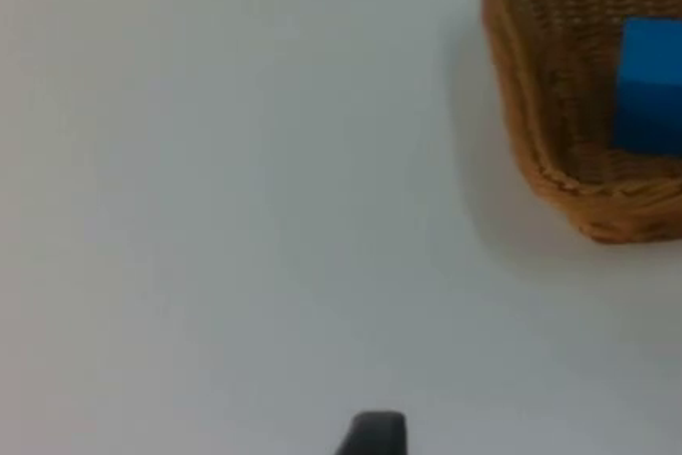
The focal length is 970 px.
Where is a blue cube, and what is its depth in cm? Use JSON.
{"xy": [671, 57], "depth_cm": 48.6}
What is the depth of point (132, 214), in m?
0.526
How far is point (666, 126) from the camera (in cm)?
49.8
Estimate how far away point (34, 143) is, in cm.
56.6
